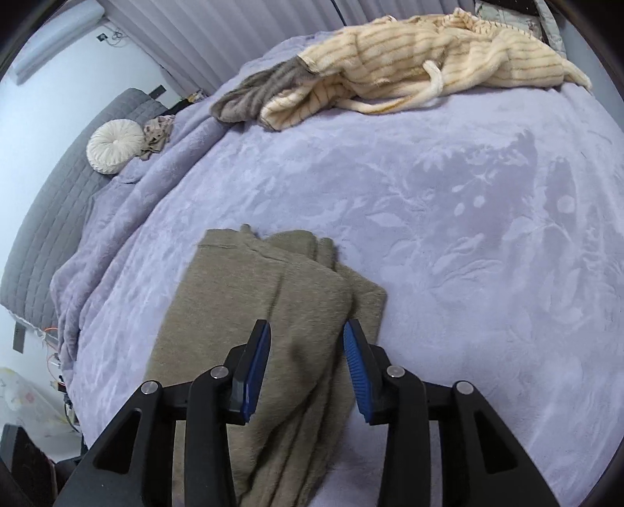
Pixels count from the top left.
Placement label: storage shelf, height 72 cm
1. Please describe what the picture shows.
Two black gripper jaws with blue pads are positioned over a folded brownish garment on a lavender cover, with a striped cream garment lying farther back.
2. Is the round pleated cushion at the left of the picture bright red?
No, it is cream or off-white.
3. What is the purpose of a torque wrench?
A torque wrench is used to tighten a fastener to a specified torque.
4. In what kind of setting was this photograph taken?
It appears to have been taken in a bedroom.
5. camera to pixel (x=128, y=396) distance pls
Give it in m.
The depth is 0.275 metres.
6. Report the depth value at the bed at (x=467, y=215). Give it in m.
Roughly 0.163 metres from the viewpoint.
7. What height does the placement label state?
72 cm
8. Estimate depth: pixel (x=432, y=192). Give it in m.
Pixel (x=432, y=192) sits about 0.186 metres away.
